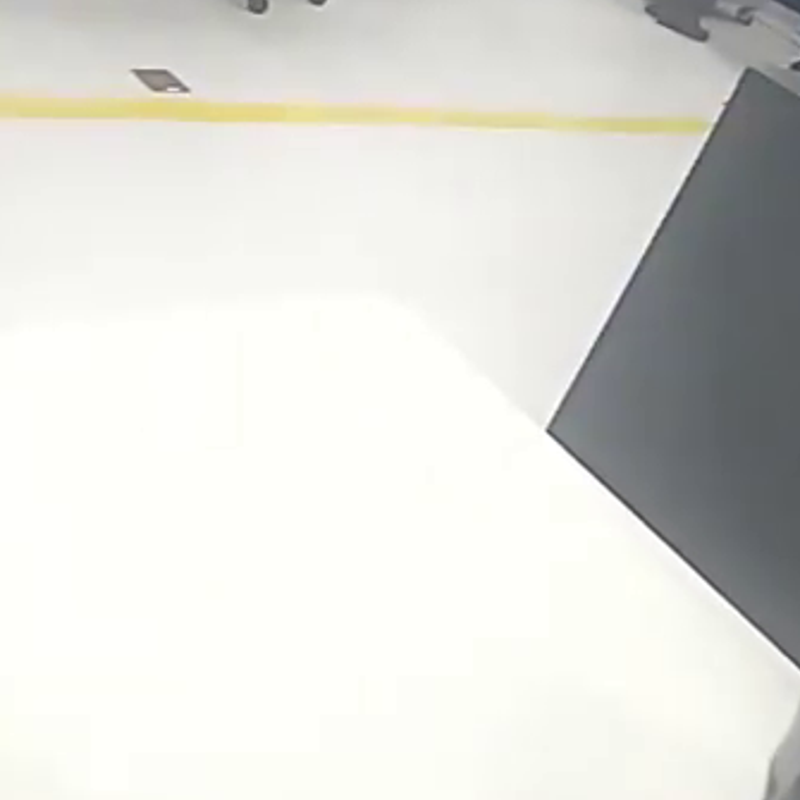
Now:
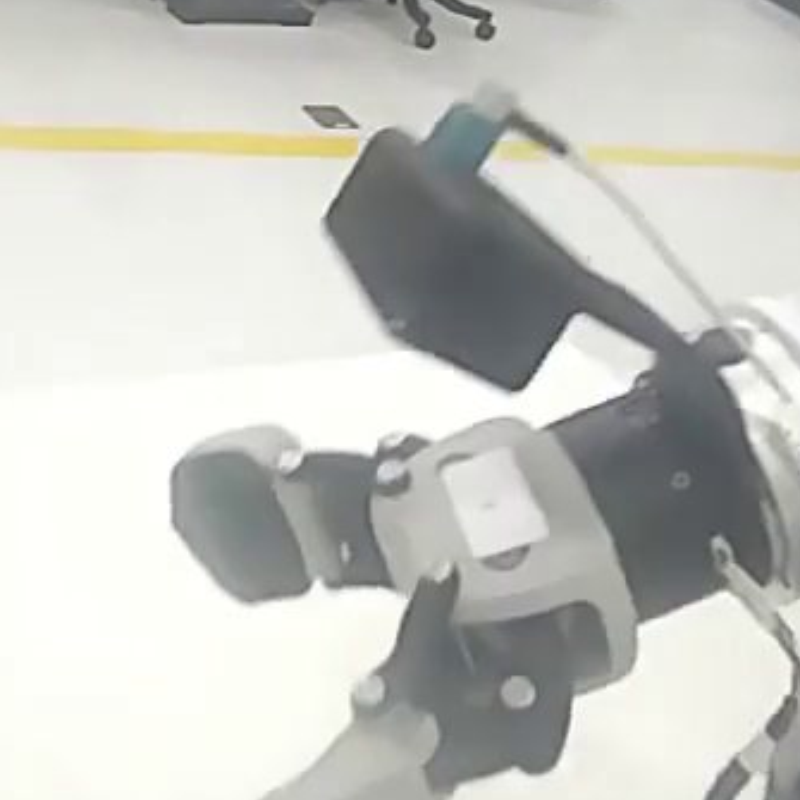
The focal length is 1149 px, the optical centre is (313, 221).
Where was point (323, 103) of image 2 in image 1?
[154, 67]
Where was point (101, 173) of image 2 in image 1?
out of view
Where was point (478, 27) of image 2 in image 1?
out of view
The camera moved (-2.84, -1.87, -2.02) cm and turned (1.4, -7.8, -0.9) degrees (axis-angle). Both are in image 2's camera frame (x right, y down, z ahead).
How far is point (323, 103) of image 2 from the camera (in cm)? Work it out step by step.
Match in image 1: (154, 67)
Lens distortion: small
With the camera's turn undone = (154, 67) rotated by (-1.4, 7.8, 0.9) degrees = (314, 96)
Shift in x = 314 - 323 = -9 px, too small to triangulate
Estimated depth ≈ 305.0 cm
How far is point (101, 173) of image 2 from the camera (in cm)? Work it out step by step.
Match in image 1: out of view, so can't triangulate
Estimated depth ≈ 235.4 cm
